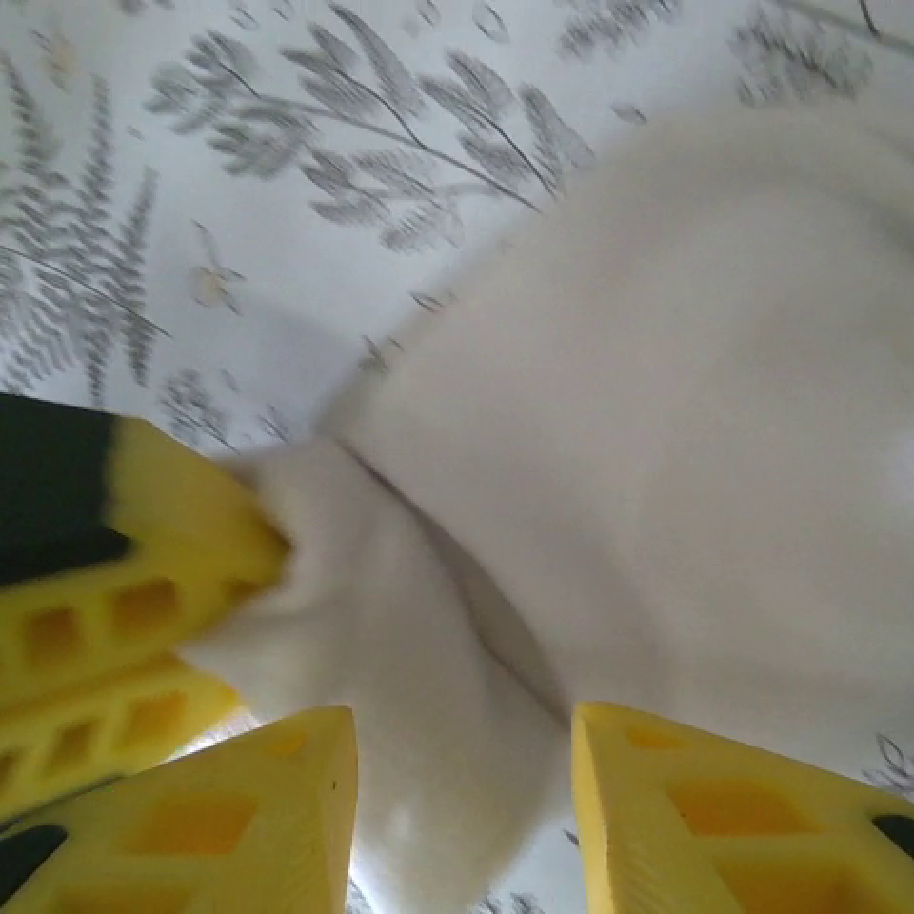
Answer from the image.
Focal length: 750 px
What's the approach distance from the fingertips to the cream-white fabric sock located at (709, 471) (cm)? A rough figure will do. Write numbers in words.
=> three centimetres
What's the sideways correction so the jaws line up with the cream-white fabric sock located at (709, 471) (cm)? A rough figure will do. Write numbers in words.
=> right: four centimetres
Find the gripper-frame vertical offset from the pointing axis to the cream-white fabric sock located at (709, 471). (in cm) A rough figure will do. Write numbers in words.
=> up: two centimetres
